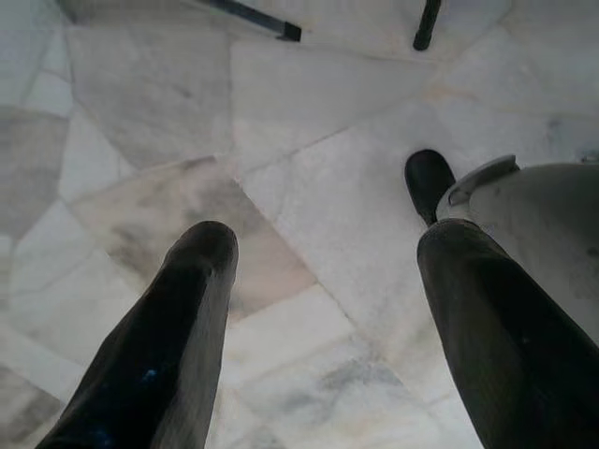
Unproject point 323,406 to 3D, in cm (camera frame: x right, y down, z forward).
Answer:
(4.0, 31.9, 66.3)

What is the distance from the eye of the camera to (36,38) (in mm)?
630

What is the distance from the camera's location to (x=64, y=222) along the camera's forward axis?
2.262 feet

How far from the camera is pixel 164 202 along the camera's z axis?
2.111ft

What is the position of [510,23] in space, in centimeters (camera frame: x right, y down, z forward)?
(29.2, -28.5, 51.4)

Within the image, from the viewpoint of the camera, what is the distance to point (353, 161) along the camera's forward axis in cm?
58.2

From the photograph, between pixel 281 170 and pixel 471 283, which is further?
pixel 281 170

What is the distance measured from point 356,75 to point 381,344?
433 mm

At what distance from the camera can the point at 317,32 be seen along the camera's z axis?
1.816 ft

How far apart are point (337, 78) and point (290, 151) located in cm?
13.1

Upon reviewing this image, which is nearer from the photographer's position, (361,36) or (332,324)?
(361,36)

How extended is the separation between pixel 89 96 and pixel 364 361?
2.143ft

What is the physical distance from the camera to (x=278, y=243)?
622mm

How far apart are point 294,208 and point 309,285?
0.133m

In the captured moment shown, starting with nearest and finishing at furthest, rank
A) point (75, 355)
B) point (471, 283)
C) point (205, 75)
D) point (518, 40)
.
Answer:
point (471, 283), point (518, 40), point (205, 75), point (75, 355)

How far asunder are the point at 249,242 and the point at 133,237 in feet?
0.715

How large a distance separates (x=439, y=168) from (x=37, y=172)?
70.0 cm

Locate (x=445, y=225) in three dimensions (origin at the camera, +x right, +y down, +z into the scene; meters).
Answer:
(0.037, 0.000, 0.096)

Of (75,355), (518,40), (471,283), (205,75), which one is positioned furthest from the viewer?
(75,355)

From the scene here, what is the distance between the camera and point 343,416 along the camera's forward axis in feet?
2.167

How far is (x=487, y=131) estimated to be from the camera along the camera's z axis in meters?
0.543

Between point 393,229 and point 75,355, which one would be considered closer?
point 393,229

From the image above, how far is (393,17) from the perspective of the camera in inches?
21.06
